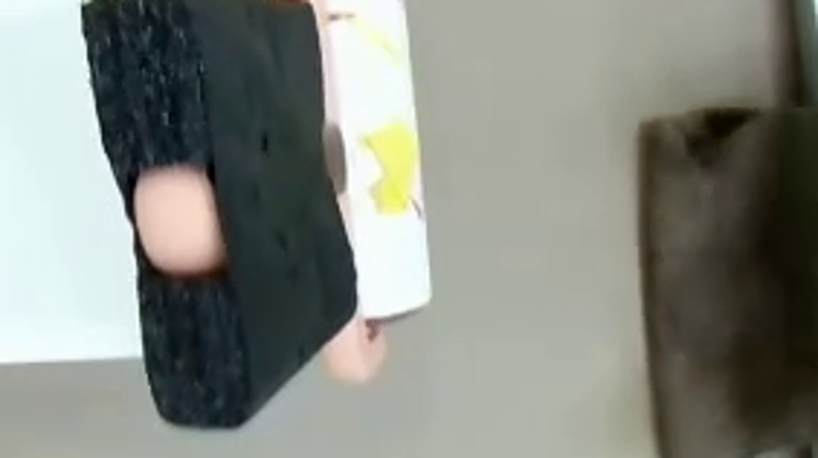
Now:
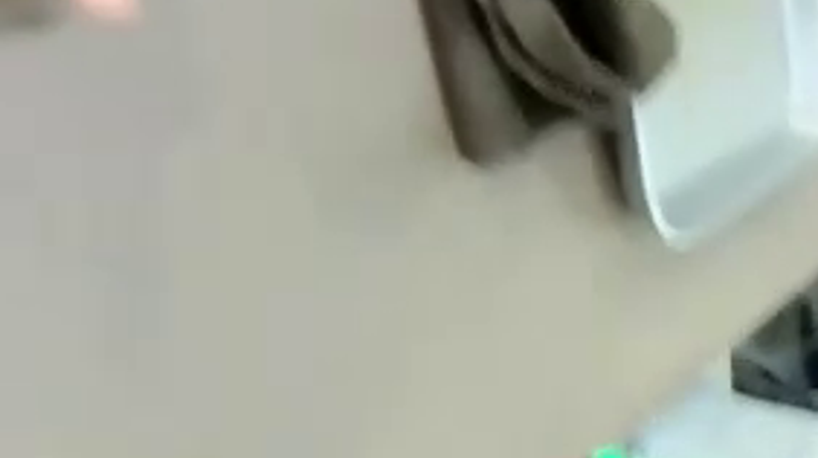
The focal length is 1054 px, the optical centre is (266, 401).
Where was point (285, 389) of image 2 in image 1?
out of view
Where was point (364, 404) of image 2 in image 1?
out of view
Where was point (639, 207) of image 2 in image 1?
out of view
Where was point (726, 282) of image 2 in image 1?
out of view
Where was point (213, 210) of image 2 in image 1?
out of view
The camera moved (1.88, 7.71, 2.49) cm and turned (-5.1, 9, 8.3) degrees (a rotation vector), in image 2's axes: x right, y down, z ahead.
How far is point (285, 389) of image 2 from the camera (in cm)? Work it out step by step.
Same point in image 1: out of view, so can't triangulate
Depth by eye ≈ 43.4 cm
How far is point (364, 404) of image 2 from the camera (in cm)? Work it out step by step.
Same point in image 1: out of view, so can't triangulate
Depth by eye ≈ 46.3 cm
